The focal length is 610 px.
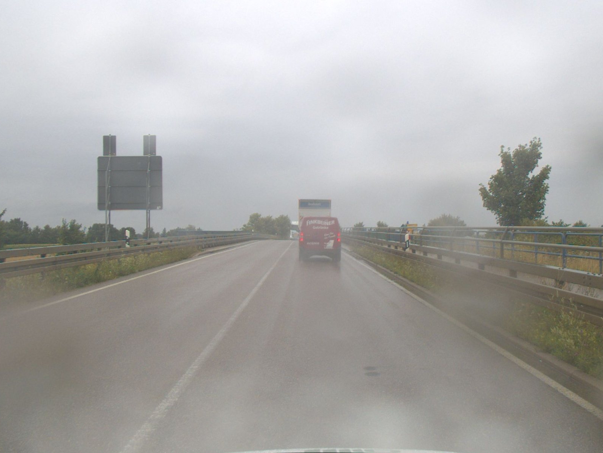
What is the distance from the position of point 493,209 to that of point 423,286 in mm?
21804

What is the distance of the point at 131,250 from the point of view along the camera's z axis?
68.0 ft

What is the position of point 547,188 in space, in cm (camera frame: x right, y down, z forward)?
(1448, -215, 3532)

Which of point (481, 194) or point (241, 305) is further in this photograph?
point (481, 194)

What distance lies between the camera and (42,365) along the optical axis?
660cm

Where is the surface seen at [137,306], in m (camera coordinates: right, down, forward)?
(-3.01, 1.41, 11.32)

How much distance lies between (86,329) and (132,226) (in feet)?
39.0

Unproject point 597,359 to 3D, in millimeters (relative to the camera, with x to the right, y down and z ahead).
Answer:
(3059, 1312, 6214)

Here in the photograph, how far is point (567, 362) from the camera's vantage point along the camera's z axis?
260 inches

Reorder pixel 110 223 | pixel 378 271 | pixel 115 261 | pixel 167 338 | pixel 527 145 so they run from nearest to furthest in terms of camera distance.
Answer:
1. pixel 167 338
2. pixel 115 261
3. pixel 378 271
4. pixel 110 223
5. pixel 527 145

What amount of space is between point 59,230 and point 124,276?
19128 millimetres

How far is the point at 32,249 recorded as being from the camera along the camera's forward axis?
542 inches

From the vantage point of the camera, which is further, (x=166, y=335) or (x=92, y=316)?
(x=92, y=316)

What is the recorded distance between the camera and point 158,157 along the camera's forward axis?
2866 cm

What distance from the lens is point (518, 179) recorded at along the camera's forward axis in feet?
111

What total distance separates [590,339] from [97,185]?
2570 cm

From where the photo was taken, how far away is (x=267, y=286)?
1547 cm

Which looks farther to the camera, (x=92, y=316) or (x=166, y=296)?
(x=166, y=296)

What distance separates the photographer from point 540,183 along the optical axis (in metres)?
33.4

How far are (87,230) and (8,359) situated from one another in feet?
96.7

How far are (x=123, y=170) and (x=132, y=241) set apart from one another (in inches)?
321

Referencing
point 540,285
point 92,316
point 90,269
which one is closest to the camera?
point 540,285

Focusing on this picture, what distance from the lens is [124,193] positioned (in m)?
28.7
